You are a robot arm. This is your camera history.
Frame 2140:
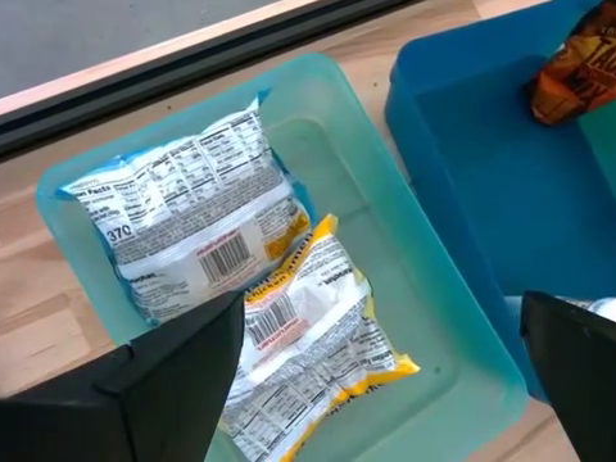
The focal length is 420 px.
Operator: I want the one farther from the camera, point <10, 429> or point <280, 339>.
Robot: point <280, 339>
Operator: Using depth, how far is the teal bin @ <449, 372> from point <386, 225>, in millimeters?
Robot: roughly 119mm
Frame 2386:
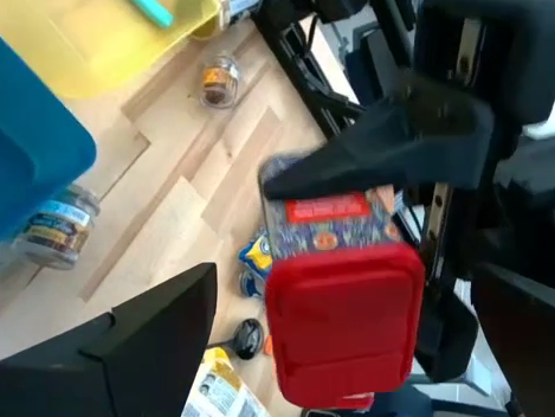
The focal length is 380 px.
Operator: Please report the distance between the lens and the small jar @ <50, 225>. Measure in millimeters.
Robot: roughly 278mm
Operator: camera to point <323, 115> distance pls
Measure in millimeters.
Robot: roughly 643mm
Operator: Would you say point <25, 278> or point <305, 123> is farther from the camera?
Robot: point <305, 123>
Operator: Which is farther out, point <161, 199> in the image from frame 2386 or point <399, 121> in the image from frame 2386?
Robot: point <161, 199> in the image from frame 2386
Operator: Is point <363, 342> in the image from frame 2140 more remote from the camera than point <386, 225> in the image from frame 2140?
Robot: nope
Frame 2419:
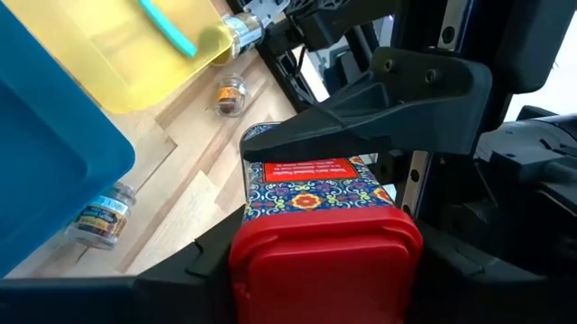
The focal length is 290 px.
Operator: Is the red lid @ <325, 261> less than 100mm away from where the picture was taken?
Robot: yep
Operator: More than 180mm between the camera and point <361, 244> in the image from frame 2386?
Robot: nope
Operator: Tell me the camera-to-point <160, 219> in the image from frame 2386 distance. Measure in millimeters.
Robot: roughly 388mm
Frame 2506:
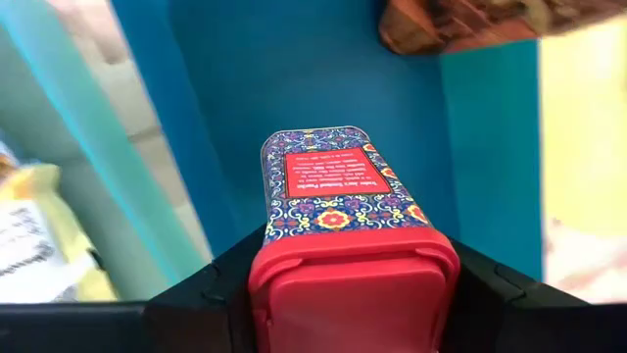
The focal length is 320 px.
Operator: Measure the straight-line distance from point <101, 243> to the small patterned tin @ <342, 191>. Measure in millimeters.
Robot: roughly 179mm
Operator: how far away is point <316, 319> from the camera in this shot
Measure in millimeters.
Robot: roughly 66mm
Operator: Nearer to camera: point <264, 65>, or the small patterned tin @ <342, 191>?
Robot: the small patterned tin @ <342, 191>
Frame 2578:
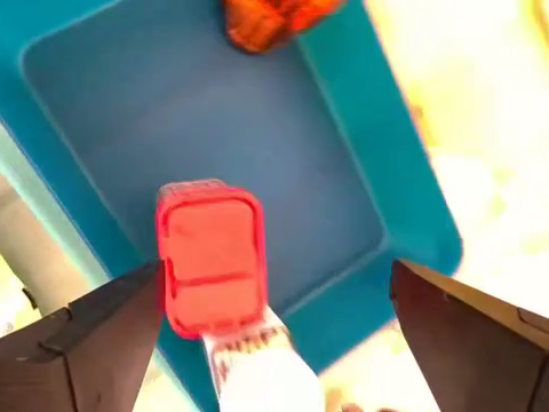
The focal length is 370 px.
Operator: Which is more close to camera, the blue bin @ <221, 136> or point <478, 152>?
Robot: the blue bin @ <221, 136>
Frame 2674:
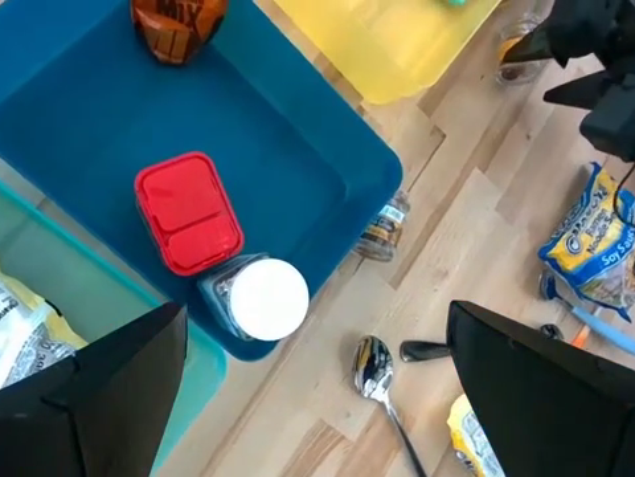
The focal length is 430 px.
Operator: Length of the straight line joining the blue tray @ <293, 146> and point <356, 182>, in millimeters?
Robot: roughly 62mm
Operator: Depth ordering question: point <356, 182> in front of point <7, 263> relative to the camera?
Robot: nope
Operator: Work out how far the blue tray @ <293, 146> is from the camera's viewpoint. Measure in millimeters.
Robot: roughly 361mm
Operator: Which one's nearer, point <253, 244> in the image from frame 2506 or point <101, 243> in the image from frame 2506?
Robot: point <253, 244> in the image from frame 2506
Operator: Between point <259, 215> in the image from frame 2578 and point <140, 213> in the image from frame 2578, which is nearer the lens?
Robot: point <259, 215> in the image from frame 2578
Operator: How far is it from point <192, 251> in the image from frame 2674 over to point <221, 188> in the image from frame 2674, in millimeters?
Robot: roughly 42mm
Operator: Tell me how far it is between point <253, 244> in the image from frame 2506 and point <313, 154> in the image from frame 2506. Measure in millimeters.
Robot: roughly 36mm
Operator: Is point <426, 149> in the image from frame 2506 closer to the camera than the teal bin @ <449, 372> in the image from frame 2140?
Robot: yep
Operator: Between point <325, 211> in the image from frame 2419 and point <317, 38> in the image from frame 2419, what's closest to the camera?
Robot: point <325, 211> in the image from frame 2419
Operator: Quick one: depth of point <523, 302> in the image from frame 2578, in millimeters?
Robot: roughly 357mm
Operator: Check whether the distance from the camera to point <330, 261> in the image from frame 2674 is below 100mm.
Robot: nope
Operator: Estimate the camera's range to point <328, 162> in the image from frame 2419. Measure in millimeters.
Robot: roughly 102mm
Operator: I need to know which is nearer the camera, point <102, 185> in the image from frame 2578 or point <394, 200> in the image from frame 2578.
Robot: point <102, 185> in the image from frame 2578
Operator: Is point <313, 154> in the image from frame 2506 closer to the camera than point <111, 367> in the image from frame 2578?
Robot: nope
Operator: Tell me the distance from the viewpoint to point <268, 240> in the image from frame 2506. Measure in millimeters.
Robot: roughly 68mm
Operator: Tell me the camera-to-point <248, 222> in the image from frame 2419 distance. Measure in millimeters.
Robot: roughly 70mm
